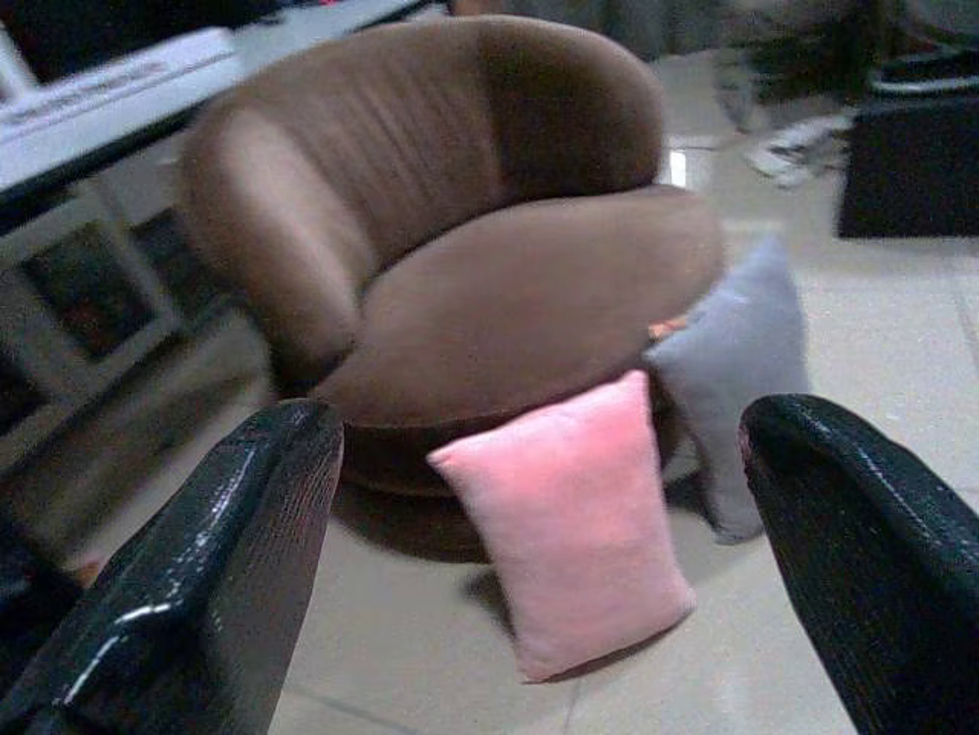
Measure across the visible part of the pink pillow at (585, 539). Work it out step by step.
True span ≈ 32.4 cm
Opposite edges: (534, 410), (627, 645)
Span in pixels = √((627 - 534)² + (645 - 410)²) = 253 px
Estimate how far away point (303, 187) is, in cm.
95.9
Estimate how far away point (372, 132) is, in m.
1.06
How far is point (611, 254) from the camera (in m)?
0.91
